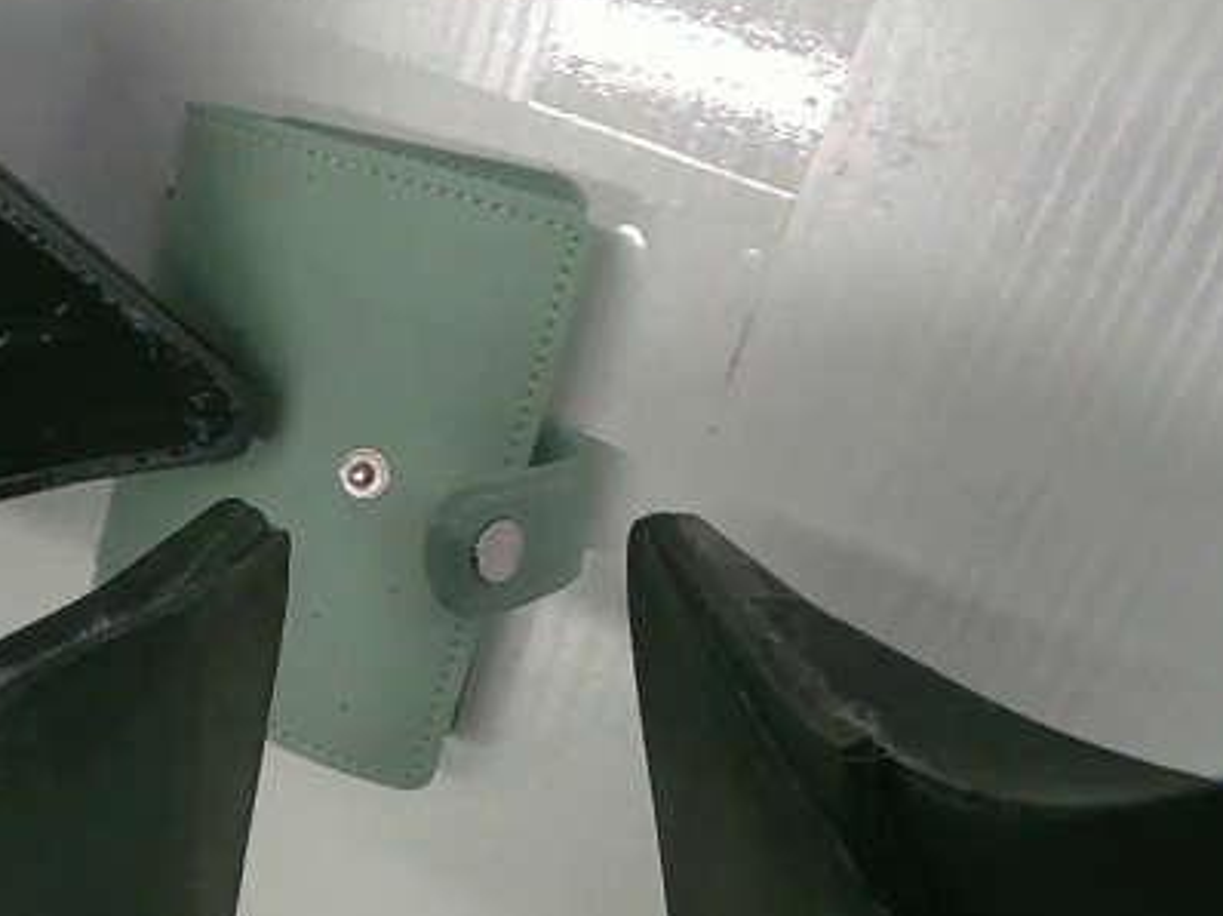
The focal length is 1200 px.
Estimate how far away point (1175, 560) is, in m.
0.188
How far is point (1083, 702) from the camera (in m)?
0.193
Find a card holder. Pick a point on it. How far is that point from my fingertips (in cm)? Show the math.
Where the fingertips would meet: pixel (463, 549), depth ≈ 14.9 cm
Card holder: pixel (388, 281), depth ≈ 19.6 cm
Forward = object depth - fingertip depth = 19.6 - 14.9 = 4.7 cm
Right of the fingertips ≈ -1.3 cm
Down from the fingertips ≈ -3.8 cm
Straight-line distance = sqrt(forward^2 + right^2 + down^2) = sqrt(4.7^2 + (-1.3)^2 + (-3.8)^2) = 6.2 cm
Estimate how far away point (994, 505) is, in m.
0.193
